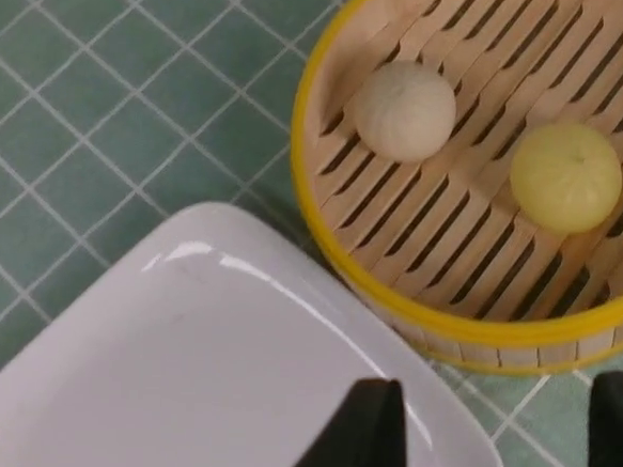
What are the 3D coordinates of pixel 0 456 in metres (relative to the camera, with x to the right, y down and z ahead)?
(-0.153, 0.111, 0.520)

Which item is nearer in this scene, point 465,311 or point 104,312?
point 465,311

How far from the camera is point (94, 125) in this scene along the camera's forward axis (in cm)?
59.6

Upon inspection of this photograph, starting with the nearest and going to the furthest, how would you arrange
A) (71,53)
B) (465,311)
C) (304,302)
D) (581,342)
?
1. (581,342)
2. (465,311)
3. (304,302)
4. (71,53)

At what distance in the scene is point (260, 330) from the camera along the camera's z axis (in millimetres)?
511

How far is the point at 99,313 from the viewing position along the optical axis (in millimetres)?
529

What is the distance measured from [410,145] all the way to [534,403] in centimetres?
14.3

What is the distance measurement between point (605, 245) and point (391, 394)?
0.378 m

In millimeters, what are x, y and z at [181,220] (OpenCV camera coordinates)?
(-67, -7, 525)

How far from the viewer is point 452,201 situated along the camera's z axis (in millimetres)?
494

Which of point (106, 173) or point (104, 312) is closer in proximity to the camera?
point (104, 312)

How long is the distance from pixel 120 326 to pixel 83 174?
4.07 inches

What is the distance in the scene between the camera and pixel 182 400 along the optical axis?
50.9cm

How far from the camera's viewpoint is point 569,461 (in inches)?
17.97

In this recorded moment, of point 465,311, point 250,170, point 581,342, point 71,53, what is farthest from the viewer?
point 71,53

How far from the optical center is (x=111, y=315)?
529 millimetres

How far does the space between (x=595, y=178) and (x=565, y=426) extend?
0.122m

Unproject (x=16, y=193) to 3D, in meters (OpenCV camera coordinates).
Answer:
(-0.167, -0.023, 0.588)

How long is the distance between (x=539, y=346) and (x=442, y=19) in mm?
203

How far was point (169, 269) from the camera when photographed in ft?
1.740

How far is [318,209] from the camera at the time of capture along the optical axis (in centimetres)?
46.8

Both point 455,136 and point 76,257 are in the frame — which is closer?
point 455,136

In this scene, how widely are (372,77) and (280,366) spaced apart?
15.5cm
